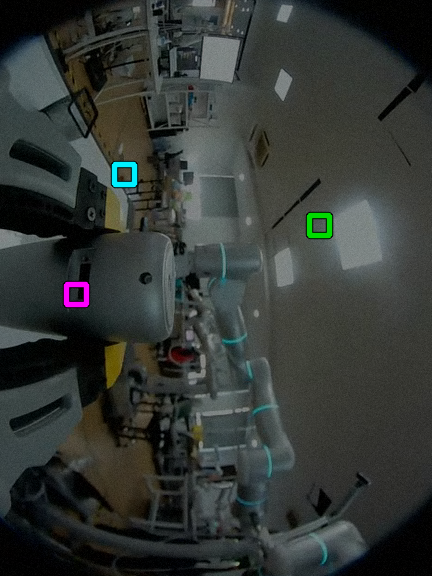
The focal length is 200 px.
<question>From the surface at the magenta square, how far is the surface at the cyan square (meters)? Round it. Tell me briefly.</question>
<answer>Straight line: 3.3m.</answer>
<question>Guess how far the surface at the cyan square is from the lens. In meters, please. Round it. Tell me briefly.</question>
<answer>Roughly 2.4m.</answer>
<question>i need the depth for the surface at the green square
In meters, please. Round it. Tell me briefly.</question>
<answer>Depth: 2.2m.</answer>
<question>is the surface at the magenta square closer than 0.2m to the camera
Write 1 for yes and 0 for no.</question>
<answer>1</answer>
